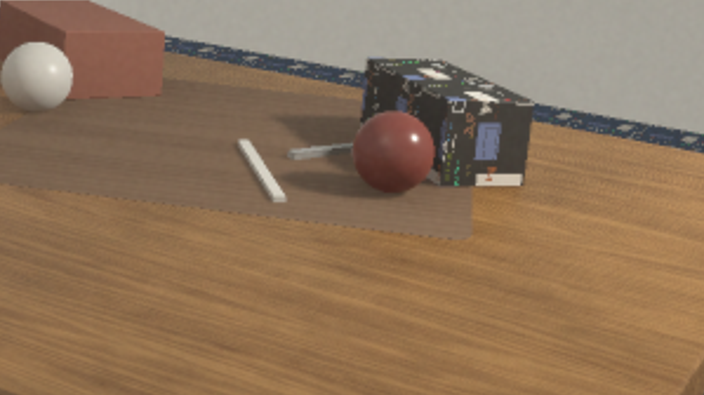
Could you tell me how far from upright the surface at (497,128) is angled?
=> 0°
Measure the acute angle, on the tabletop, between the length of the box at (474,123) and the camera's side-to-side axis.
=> 69°
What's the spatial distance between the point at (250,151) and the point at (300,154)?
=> 3.7 cm
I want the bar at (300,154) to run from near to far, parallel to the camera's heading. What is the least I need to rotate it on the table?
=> 47°
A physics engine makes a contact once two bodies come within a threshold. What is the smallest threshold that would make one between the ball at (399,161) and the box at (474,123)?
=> 1.5 cm
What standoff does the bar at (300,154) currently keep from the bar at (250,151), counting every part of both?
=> 2.5 cm
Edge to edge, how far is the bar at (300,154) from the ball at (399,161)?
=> 6.7 cm
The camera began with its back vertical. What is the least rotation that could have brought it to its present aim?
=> 16°
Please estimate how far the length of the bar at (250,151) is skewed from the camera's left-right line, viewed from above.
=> 76°
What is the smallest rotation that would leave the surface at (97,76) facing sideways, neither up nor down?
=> 0°
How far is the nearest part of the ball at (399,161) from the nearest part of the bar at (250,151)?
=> 5.5 cm
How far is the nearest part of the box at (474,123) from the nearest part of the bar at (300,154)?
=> 1.5 cm
